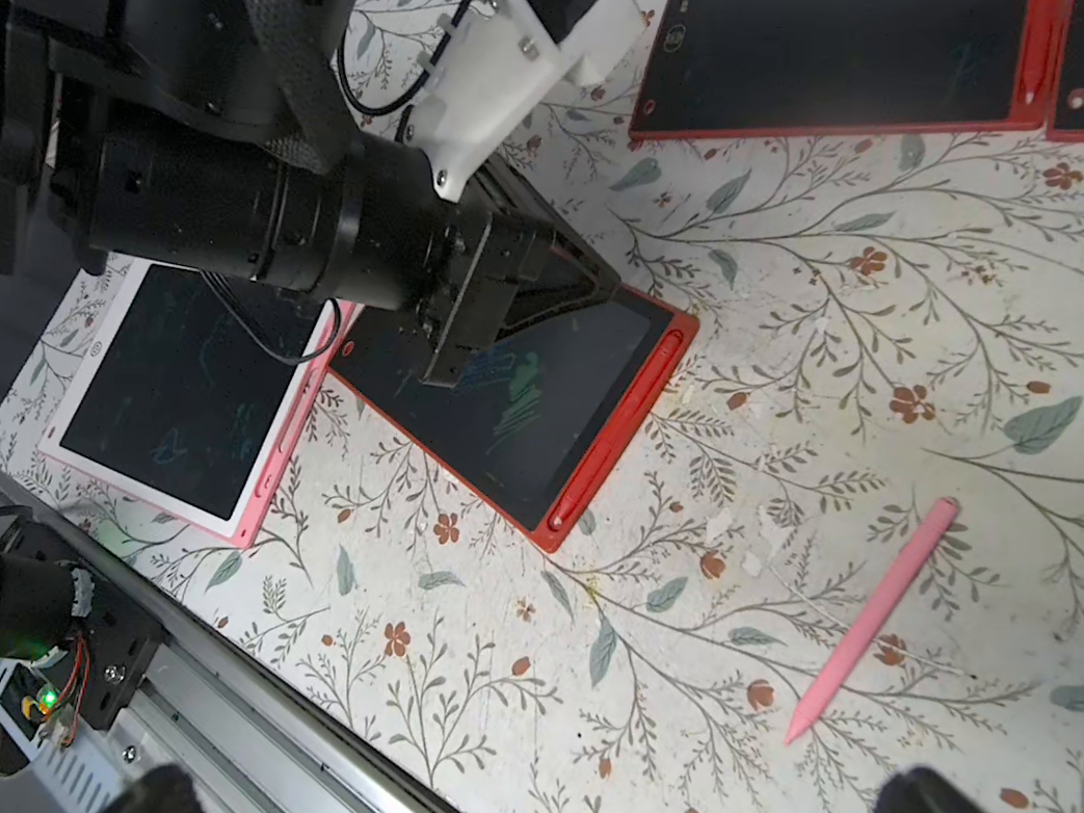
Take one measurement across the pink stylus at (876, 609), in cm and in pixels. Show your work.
True size ~ 12.1 cm
Edges: (787, 743), (952, 499)
Size in pixels = sqrt((952 - 787)**2 + (743 - 499)**2) = 295 px
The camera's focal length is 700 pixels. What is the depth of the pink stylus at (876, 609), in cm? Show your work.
Distance from the camera = focal length * true size / size in pixels = 700 * 12.1 / 295 = 28.7 cm
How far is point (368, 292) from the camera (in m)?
0.243
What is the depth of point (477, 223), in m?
0.238
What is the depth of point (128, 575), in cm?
50.7
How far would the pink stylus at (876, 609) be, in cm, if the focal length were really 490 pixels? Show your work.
Distance from the camera = focal length * true size / size in pixels = 490 * 12.1 / 295 = 20.1 cm
